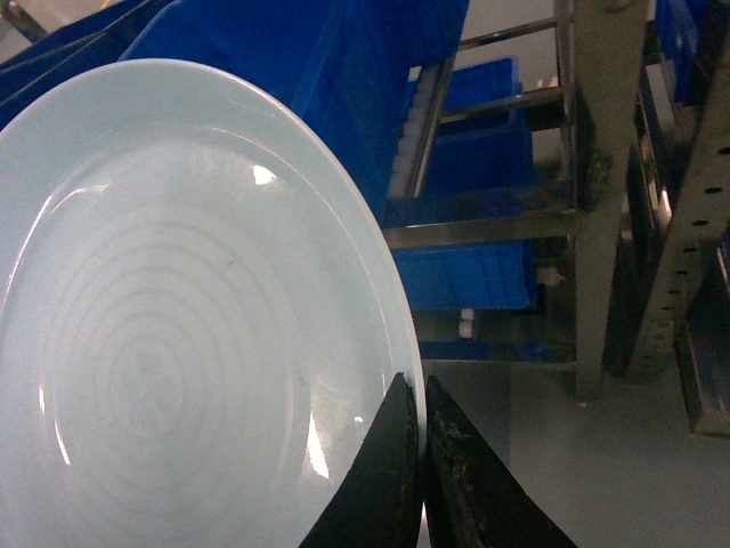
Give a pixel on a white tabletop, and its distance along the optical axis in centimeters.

I don't see the white tabletop anywhere in the frame.

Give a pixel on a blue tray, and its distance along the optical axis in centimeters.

column 468, row 277, 80.8 cm

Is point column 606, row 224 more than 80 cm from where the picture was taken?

no

